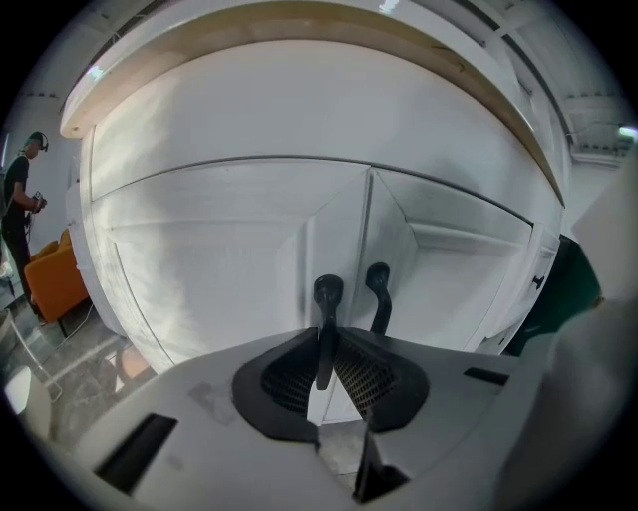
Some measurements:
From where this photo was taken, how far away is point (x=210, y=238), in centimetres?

8.5 centimetres.

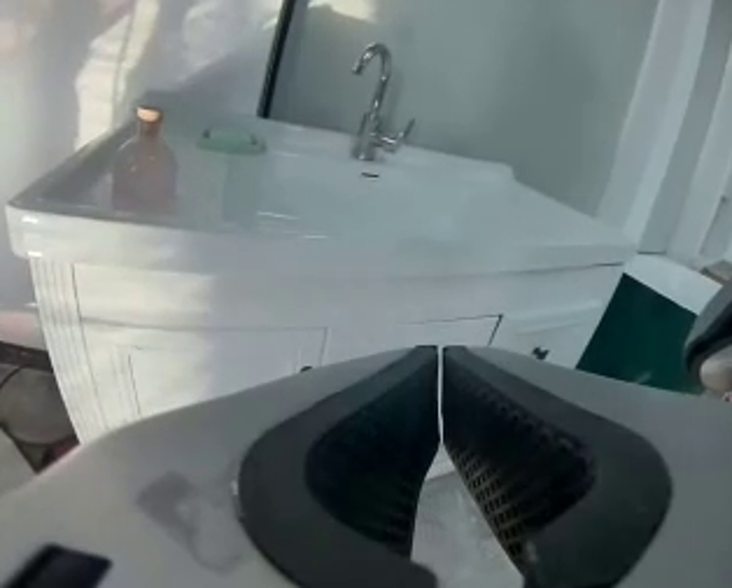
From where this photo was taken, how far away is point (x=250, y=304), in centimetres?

42.3 centimetres.

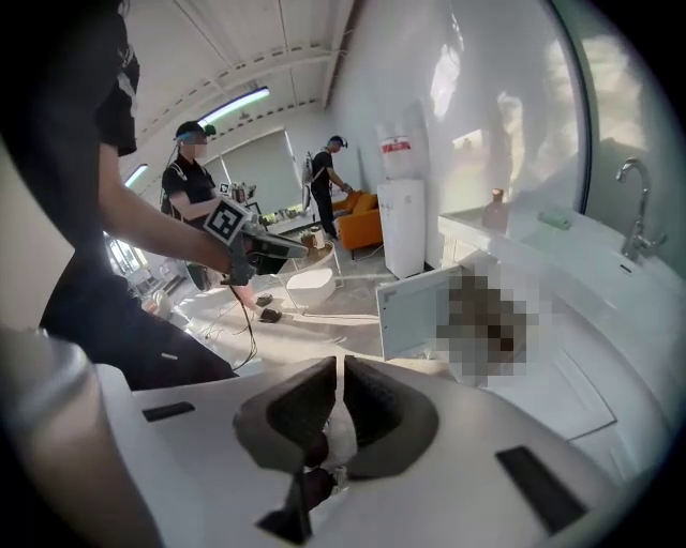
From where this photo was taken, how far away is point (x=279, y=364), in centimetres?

101.1 centimetres.

